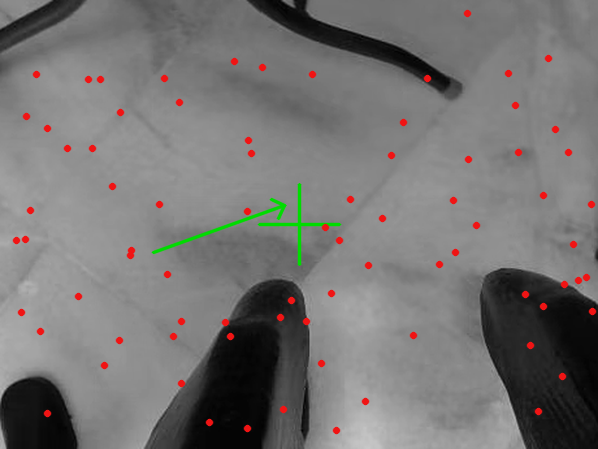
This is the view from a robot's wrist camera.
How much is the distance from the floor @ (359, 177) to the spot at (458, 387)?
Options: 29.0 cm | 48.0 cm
29.0 cm
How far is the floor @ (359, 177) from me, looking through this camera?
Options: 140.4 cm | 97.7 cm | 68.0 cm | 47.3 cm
68.0 cm
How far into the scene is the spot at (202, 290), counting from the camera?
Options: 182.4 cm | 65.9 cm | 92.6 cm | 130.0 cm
65.9 cm
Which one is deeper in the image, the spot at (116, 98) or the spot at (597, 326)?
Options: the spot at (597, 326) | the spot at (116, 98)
the spot at (116, 98)
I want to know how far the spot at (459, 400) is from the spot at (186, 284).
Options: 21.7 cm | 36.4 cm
36.4 cm
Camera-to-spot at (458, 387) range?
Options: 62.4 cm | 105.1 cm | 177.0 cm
62.4 cm
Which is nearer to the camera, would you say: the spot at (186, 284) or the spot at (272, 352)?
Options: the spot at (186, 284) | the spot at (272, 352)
the spot at (272, 352)
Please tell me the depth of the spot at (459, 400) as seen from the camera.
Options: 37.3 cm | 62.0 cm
62.0 cm
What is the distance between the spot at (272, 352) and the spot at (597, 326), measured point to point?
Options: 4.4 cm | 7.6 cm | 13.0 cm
4.4 cm
